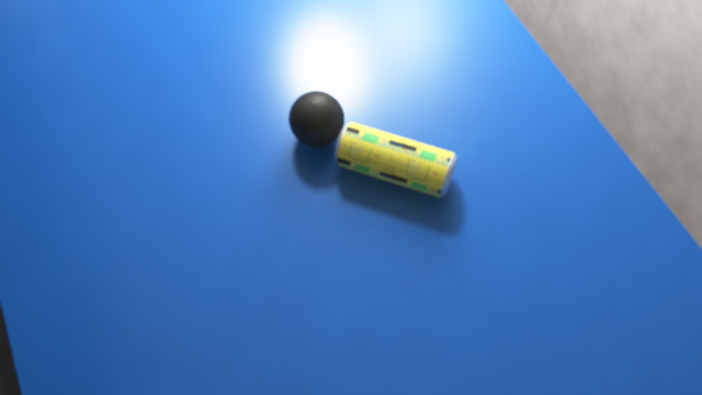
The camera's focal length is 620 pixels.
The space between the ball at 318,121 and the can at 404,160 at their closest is 5 mm.
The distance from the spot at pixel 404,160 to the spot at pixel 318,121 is 108 mm.
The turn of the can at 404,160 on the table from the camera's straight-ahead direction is 64°.
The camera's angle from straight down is 26°.
